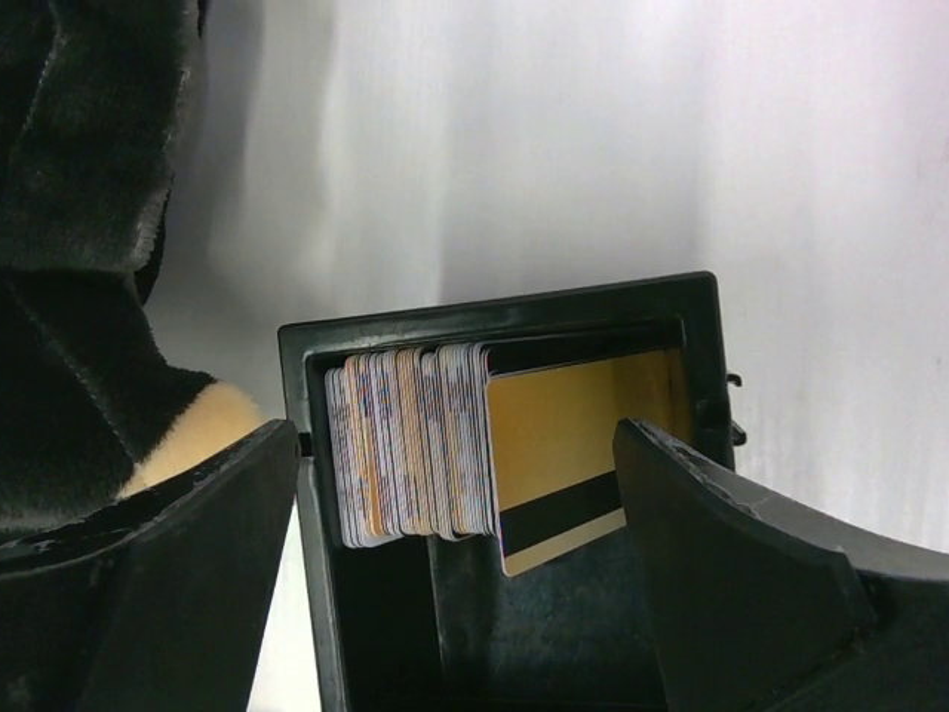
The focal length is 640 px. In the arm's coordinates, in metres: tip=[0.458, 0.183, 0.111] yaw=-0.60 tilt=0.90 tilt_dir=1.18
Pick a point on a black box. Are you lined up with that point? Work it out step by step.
Black box: pixel (503, 304)
Going straight down, the gripper lands at: (479, 418)
Error right in the image ≈ 0.007 m
Error up in the image ≈ 0.030 m
Image right, in the arm's axes = (cos(yaw), sin(yaw)) = (cos(-0.60), sin(-0.60)) = (0.825, -0.565)
Image up, in the arm's axes = (-sin(yaw), cos(yaw)) = (0.565, 0.825)
Move = error right * image right + error up * image up = 0.007 * (0.825, -0.565) + 0.030 * (0.565, 0.825) = (0.023, 0.021) m
New position = tip + move = (0.458, 0.183) + (0.023, 0.021) = (0.481, 0.204) m
Length of the move = sqrt(0.023^2 + 0.021^2) = 0.031 m
Lined up (within 0.02 m)? 0.031 >= 0.02, so no
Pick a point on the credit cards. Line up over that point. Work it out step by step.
Credit cards: pixel (407, 445)
Going straight down, the gripper lands at: (479, 418)
Error right in the image ≈ -0.022 m
Error up in the image ≈ -0.009 m
Image right, in the arm's axes = (cos(yaw), sin(yaw)) = (cos(-0.60), sin(-0.60)) = (0.825, -0.565)
Image up, in the arm's axes = (-sin(yaw), cos(yaw)) = (0.565, 0.825)
Move = error right * image right + error up * image up = -0.022 * (0.825, -0.565) + (-0.009) * (0.565, 0.825) = (-0.023, 0.005) m
New position = tip + move = (0.458, 0.183) + (-0.023, 0.005) = (0.435, 0.188) m
Length of the move = sqrt((-0.023)^2 + 0.005^2) = 0.024 m
Lined up before the move (within 0.02 m)? 0.024 >= 0.02, so no
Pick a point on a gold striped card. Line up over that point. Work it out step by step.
Gold striped card: pixel (571, 460)
Going straight down, the gripper lands at: (479, 418)
Error right in the image ≈ 0.024 m
Error up in the image ≈ -0.014 m
Image right, in the arm's axes = (cos(yaw), sin(yaw)) = (cos(-0.60), sin(-0.60)) = (0.825, -0.565)
Image up, in the arm's axes = (-sin(yaw), cos(yaw)) = (0.565, 0.825)
Move = error right * image right + error up * image up = 0.024 * (0.825, -0.565) + (-0.014) * (0.565, 0.825) = (0.012, -0.025) m
New position = tip + move = (0.458, 0.183) + (0.012, -0.025) = (0.470, 0.158) m
Length of the move = sqrt(0.012^2 + (-0.025)^2) = 0.028 m
Lined up before the move (within 0.02 m)? 0.028 >= 0.02, so no
